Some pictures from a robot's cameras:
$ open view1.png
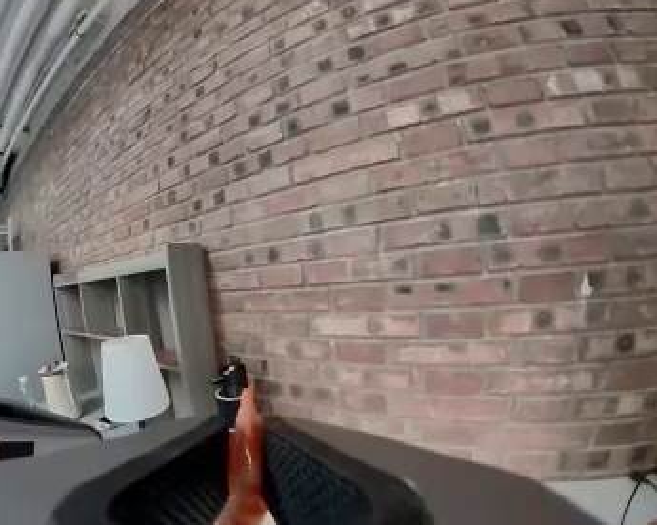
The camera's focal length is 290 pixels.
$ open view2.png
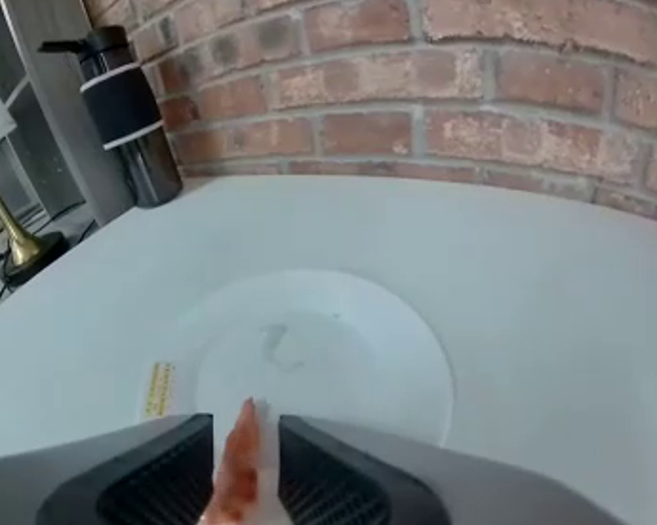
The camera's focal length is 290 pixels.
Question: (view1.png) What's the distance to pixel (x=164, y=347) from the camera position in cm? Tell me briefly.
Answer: It's roughly 82.0 cm from the lens.

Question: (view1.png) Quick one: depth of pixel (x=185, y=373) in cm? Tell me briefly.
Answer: Pixel (x=185, y=373) sits about 62.5 cm away.

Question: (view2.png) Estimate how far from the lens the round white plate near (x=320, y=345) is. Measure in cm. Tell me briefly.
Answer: The round white plate near (x=320, y=345) sits about 15.2 cm away.

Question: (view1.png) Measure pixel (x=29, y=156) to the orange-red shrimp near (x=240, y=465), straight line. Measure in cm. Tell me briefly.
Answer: Somewhere around 278.1 cm.

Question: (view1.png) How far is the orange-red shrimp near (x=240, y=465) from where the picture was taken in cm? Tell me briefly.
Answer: Approximately 9.2 cm.

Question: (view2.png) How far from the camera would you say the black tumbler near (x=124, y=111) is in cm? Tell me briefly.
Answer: It's roughly 26.9 cm from the lens.

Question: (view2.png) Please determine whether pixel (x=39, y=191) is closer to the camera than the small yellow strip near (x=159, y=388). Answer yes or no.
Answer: No.

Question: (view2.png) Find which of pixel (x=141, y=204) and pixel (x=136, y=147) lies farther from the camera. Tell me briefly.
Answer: Probably pixel (x=141, y=204).

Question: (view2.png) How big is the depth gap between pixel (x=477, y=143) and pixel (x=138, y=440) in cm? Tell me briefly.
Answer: 21.8 cm farther.

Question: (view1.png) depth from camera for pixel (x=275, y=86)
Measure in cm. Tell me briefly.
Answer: Roughly 64.6 cm.

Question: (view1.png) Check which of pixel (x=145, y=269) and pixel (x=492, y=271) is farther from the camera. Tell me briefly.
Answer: My answer is pixel (x=145, y=269).

